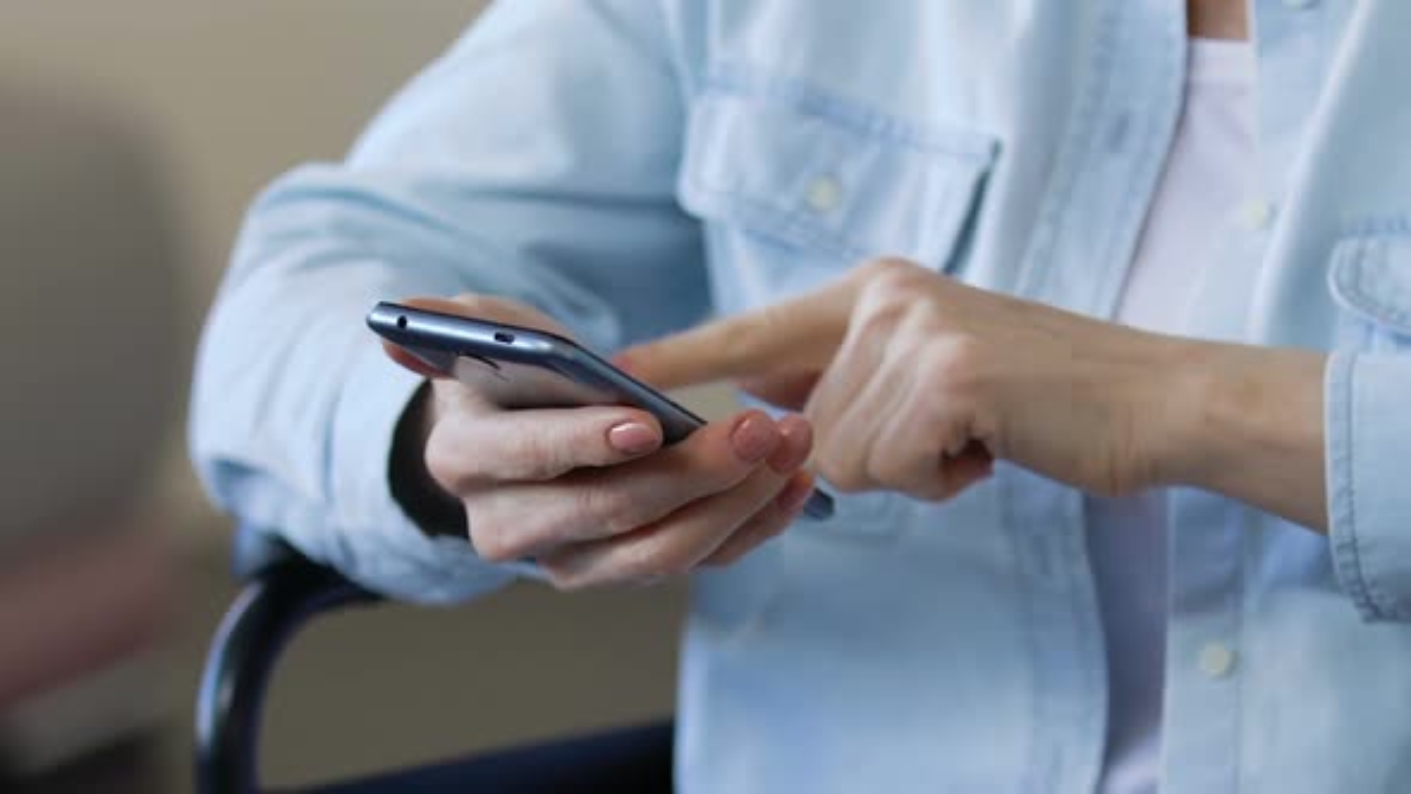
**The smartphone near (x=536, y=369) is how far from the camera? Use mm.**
That's 767 millimetres.

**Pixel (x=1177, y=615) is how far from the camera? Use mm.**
That's 923 millimetres.

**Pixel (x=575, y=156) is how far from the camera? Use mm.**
That's 1058 millimetres.

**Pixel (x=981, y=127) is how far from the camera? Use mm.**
That's 973 millimetres.

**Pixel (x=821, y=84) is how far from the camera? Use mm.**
That's 1012 millimetres.

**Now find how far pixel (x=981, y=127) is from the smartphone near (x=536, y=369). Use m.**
Looks like 0.269 metres.

